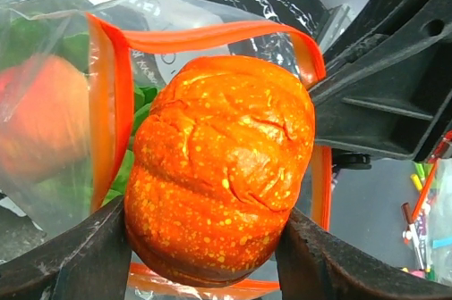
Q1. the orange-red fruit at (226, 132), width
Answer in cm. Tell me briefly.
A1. 5.1 centimetres wide.

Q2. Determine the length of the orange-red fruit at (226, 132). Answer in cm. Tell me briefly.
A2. Roughly 7.2 centimetres.

